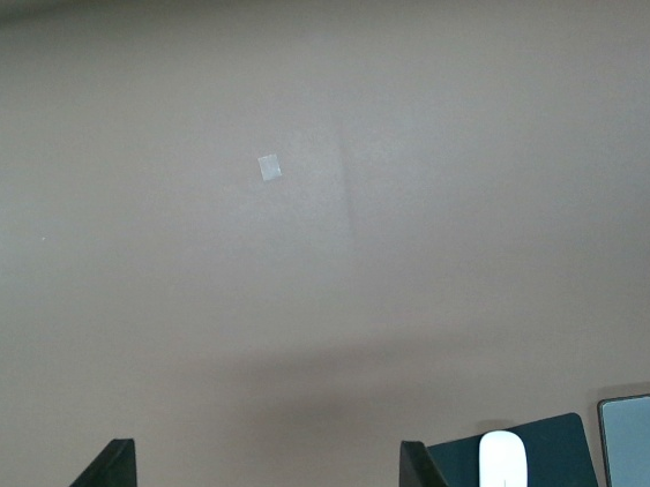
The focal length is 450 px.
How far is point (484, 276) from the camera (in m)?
0.562
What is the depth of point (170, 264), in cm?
59.7
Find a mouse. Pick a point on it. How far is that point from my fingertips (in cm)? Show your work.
Where the fingertips would meet: at (268, 451), depth ≈ 16.4 cm
Mouse: at (502, 455), depth ≈ 56.1 cm
Forward = object depth - fingertip depth = 56.1 - 16.4 = 39.7 cm
Right of the fingertips ≈ 27.0 cm
Down from the fingertips ≈ 15.7 cm
Distance = √(forward² + right² + down²) = √(39.7² + 27.0² + 15.7²) = 50.5 cm
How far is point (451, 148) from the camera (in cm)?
55.3
